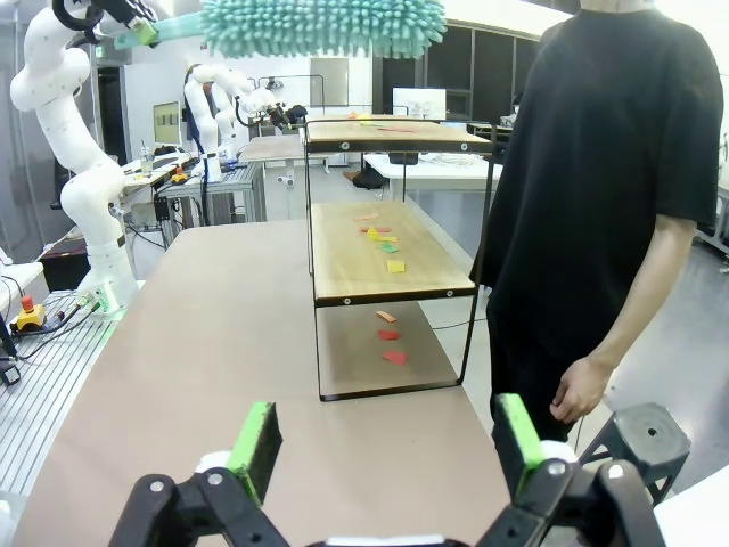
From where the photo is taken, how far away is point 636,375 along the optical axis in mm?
1795

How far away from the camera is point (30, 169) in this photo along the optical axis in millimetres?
3365

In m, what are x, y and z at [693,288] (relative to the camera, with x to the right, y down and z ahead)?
(2.655, 0.017, 2.523)

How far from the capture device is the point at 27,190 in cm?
336.7

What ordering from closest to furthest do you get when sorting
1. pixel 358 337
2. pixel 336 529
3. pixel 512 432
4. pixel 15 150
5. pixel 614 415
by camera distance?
pixel 512 432 → pixel 336 529 → pixel 358 337 → pixel 614 415 → pixel 15 150

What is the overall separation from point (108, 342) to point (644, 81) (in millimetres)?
979

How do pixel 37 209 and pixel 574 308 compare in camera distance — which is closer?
pixel 574 308

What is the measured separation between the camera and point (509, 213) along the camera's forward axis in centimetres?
68.0

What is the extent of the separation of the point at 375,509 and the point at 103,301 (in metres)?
0.973

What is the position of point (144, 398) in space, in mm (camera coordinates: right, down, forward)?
(-322, 169, 559)

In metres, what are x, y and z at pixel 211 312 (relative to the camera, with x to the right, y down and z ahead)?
(-0.288, 0.052, 0.788)

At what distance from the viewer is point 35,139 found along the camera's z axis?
3408mm

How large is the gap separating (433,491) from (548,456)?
34.1 centimetres

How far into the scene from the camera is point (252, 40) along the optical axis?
382 millimetres

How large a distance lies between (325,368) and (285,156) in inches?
84.19

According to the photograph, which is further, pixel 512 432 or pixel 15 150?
pixel 15 150

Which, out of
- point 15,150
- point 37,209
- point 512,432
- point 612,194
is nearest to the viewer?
point 512,432

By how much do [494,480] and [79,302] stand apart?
1.121m

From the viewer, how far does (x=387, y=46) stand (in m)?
0.400

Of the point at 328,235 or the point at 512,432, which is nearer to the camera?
the point at 512,432

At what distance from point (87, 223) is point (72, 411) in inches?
23.29

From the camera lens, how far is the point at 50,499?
37.1cm

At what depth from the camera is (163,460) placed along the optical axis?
450 mm
